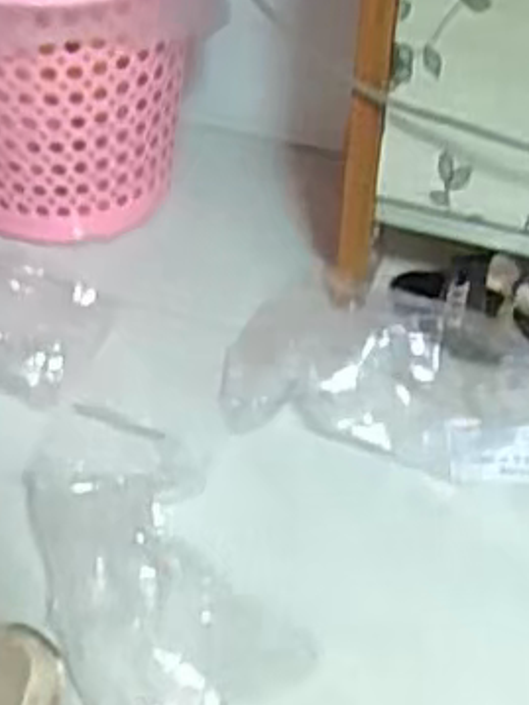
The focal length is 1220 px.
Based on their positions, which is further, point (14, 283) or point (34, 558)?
point (14, 283)

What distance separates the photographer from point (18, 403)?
0.86 m

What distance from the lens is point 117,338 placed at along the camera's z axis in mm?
901

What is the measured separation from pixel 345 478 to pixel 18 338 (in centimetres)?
26.5

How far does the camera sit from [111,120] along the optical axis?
3.000ft

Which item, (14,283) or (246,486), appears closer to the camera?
(246,486)

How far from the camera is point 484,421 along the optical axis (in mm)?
867

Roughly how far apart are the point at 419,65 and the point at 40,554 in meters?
0.40

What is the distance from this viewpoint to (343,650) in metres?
0.76

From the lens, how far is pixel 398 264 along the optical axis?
96.3 cm

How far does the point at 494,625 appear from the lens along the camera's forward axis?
75.5cm

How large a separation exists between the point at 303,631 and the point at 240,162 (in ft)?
1.61

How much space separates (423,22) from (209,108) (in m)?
0.37

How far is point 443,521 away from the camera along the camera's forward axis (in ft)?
2.67

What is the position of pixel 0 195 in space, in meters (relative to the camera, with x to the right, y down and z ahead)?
(-0.207, -0.124, 0.967)

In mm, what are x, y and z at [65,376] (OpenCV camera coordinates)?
(-142, 17, 880)

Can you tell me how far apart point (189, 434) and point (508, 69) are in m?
0.32

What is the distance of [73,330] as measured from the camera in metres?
0.91

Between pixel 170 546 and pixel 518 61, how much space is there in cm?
37.1

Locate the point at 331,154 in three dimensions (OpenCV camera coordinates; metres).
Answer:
(0.060, -0.177, 1.088)
